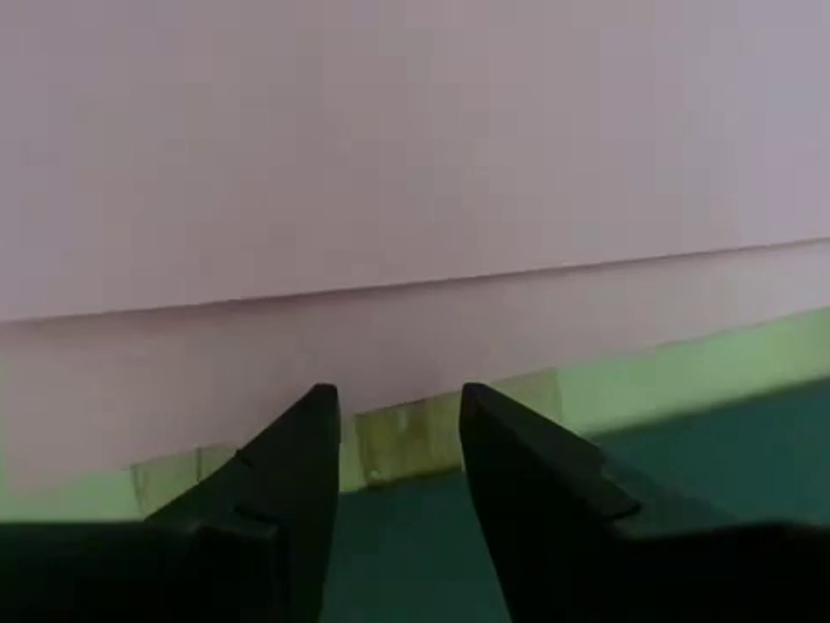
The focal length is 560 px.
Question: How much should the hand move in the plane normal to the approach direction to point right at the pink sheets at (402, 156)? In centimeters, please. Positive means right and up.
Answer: [-0.1, 4.7]

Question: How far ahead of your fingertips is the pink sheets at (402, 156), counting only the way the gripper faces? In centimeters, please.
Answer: 2.0

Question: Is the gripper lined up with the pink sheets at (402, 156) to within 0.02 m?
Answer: No.

